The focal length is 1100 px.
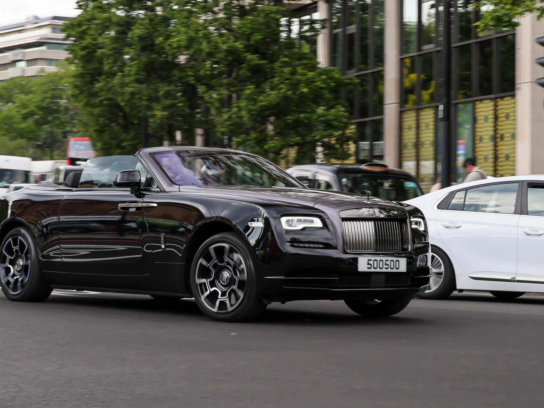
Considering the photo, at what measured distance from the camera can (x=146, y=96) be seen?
34.6 m

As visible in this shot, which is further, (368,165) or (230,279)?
(368,165)

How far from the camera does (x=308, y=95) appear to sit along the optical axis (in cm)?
2489

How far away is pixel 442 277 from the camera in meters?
12.9

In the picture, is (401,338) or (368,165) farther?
(368,165)

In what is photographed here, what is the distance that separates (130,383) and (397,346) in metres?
2.35

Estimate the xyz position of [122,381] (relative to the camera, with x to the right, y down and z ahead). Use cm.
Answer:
(-85, 101, 622)

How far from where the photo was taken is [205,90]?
2606 cm

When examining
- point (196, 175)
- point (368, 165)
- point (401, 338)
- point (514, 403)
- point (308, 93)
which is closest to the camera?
point (514, 403)

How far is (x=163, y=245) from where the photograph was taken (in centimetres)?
964

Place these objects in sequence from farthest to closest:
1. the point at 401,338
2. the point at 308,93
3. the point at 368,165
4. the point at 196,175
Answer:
the point at 308,93
the point at 368,165
the point at 196,175
the point at 401,338

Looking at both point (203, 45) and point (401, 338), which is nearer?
point (401, 338)

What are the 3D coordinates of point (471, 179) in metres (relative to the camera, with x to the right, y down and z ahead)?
(3.38, -0.42, 18.64)

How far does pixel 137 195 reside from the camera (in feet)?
32.8

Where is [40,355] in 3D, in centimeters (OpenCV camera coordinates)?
(-153, 100, 719)

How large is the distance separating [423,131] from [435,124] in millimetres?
730

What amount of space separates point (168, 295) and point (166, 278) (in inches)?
6.4

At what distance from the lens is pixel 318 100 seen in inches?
1002

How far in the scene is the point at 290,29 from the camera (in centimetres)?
2597

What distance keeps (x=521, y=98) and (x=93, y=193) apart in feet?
55.9

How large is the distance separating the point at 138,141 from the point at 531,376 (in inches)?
1360

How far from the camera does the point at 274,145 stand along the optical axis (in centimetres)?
2477

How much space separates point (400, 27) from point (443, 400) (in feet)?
87.2
